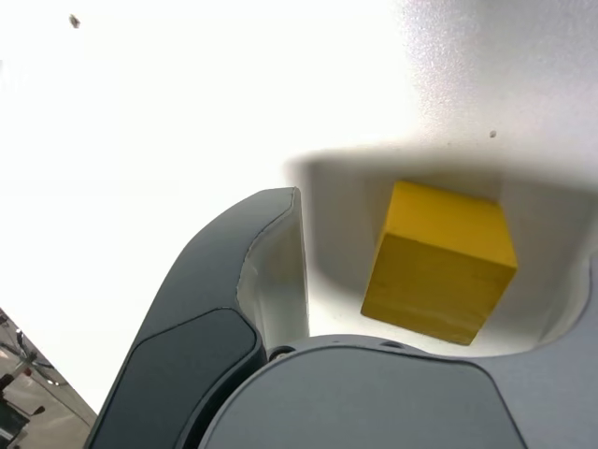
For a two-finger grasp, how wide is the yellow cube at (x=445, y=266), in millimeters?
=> roughly 40 mm
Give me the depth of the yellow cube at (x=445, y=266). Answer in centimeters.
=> roughly 11.1 cm
